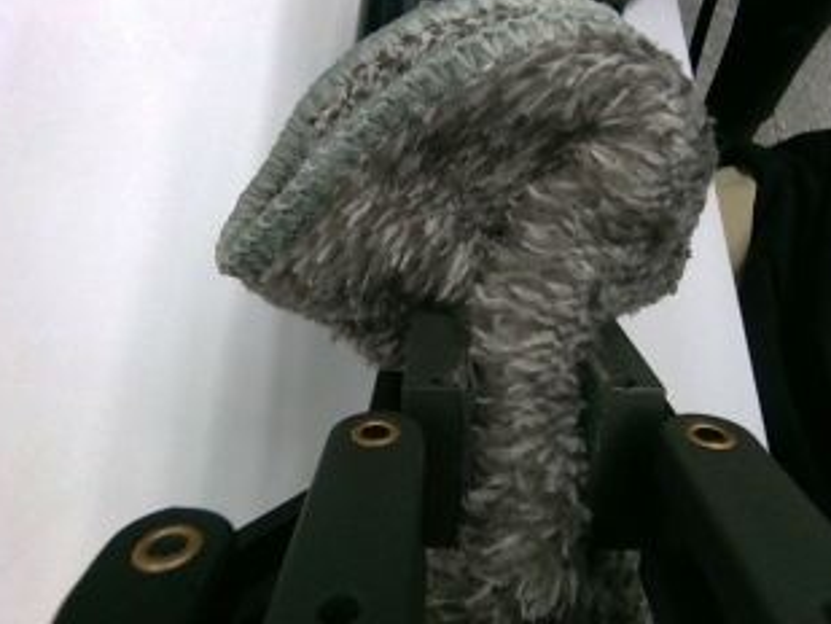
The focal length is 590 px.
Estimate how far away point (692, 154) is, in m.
0.085
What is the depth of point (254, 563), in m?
0.065
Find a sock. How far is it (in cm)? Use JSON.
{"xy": [490, 208], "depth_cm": 9.0}
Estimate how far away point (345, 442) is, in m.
0.069
